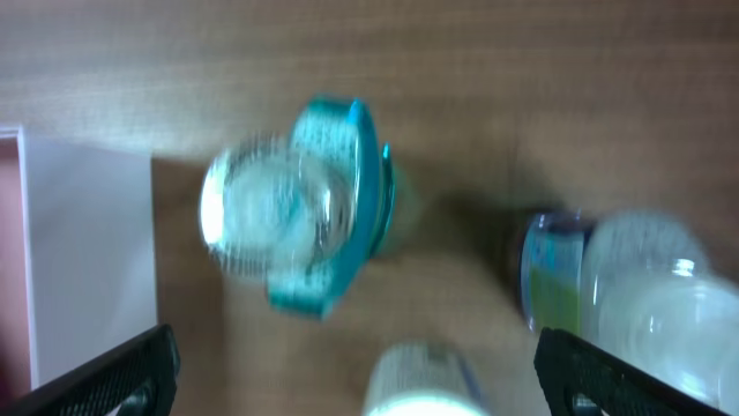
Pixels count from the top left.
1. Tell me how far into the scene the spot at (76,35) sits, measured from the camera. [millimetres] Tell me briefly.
The distance from the camera to the spot at (76,35) is 276 mm.
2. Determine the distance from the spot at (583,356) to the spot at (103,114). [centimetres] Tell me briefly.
The distance separating the spot at (583,356) and the spot at (103,114) is roughly 32.6 cm.
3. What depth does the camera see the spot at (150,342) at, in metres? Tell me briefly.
The depth of the spot at (150,342) is 0.082 m.
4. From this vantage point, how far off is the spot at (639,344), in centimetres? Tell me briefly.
The spot at (639,344) is at a depth of 12.3 cm.
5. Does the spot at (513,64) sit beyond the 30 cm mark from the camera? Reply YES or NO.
NO.
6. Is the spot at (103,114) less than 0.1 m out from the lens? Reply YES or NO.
NO.
